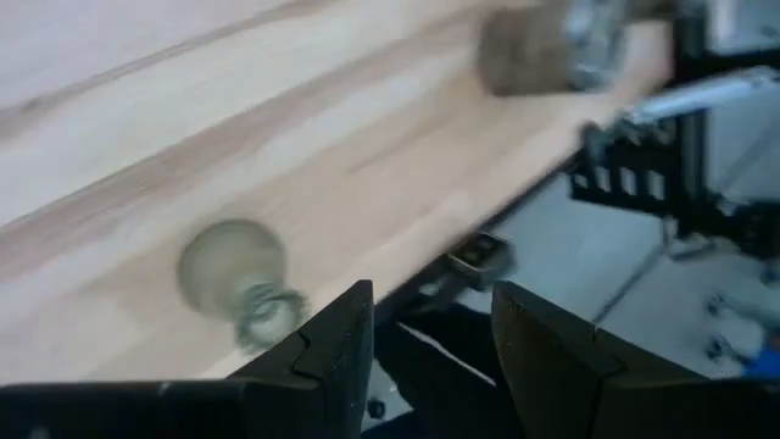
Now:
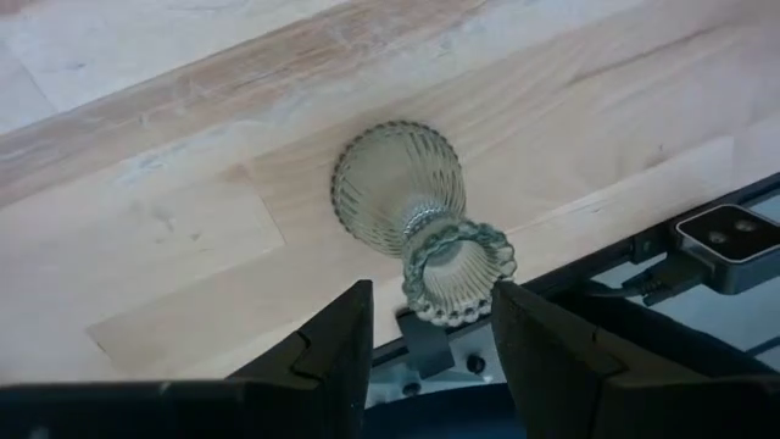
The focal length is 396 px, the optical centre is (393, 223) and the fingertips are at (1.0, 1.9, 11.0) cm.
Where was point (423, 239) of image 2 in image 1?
[246, 303]
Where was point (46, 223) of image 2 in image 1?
out of view
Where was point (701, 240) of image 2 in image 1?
[464, 260]
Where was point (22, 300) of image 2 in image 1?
out of view
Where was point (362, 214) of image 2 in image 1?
[206, 295]
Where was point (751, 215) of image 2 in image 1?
[490, 237]
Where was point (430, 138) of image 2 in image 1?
[254, 228]
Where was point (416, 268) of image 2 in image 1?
[242, 326]
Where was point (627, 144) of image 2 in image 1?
[397, 204]
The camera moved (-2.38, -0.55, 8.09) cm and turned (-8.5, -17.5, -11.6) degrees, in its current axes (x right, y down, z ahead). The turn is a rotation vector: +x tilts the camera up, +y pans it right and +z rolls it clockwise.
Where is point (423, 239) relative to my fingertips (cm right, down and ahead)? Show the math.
Same point in image 1: (246, 303)
Lens distortion: small
With the camera's turn undone = (246, 303) rotated by (8.5, 17.5, 11.6) degrees = (368, 223)
Parallax in x = 368 − 423 = -55 px
Pixels from centre = 368 − 393 = -25 px
Depth = (focal length × move right − pixels from centre × move ahead) / parallax = (396 × (-2.38) − (-25) × 8.09) / (-55) = (-942.48 − (-202.25)) / (-55) = -740.23 / (-55) = 13.5 cm
Right of the camera = (x − centre x) × depth / focal length = (423 − 393) × 13.5 / 396 = 1.0 cm
Down from the camera = (y − centre y) × depth / focal length = (239 − 223) × 13.5 / 396 = 0.5 cm
Offset = (right, down, depth) − fingertips = (1.0, 0.5, 13.5) − (1.0, 1.9, 11.0) = (0.0, -1.4, 2.5) cm
Would the fingertips close on that exact spot? no
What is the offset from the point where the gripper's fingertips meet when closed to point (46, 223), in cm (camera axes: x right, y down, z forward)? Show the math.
Same point in image 1: out of view, so can't triangulate
Estimated depth ≈ 17.7 cm
Right of the camera ≈ -15.7 cm
Down from the camera ≈ 0.0 cm
Offset = (right, down, depth) − fingertips = (-15.7, 0.0, 17.7) − (1.0, 1.9, 11.0) = (-16.7, -1.9, 6.7) cm
Would the fingertips close on that exact spot? no
